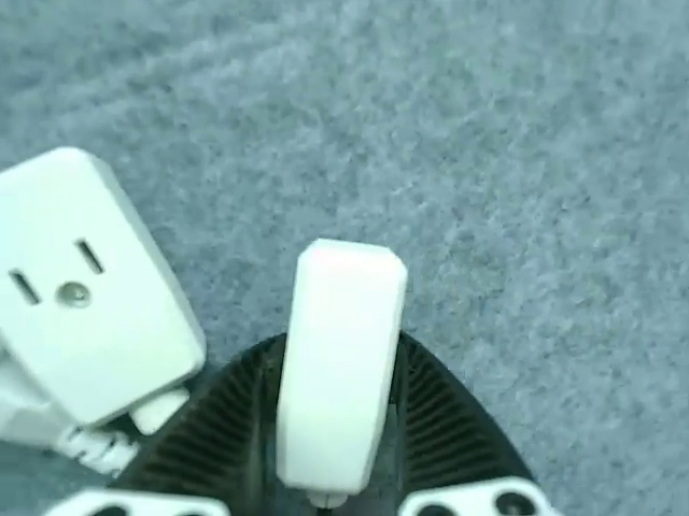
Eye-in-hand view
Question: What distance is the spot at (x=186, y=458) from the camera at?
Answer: 9 cm.

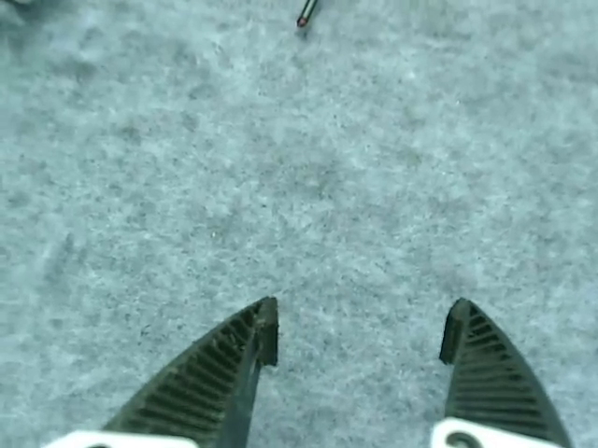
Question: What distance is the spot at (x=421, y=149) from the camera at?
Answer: 14 cm.

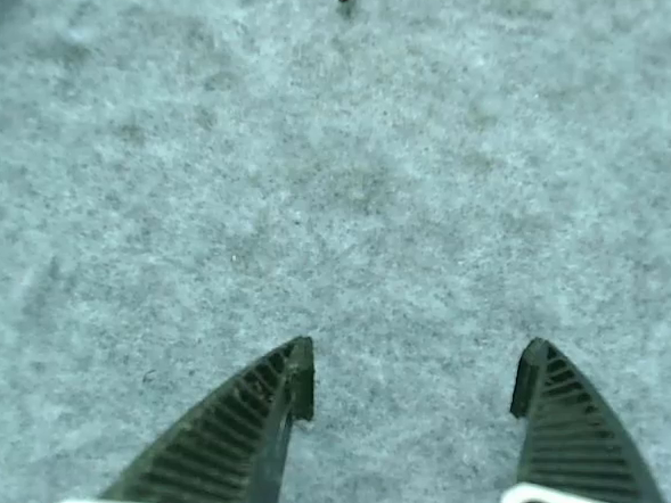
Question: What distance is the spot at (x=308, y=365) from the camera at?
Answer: 11 cm.

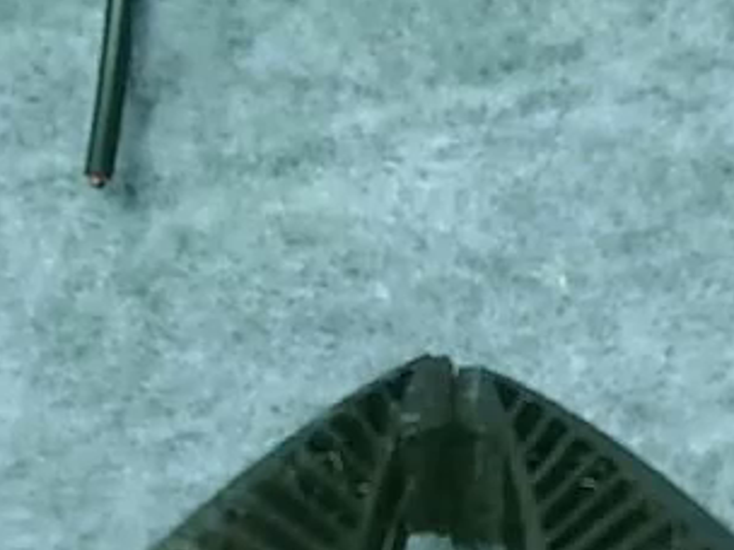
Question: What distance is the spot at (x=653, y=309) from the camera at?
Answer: 12 cm.

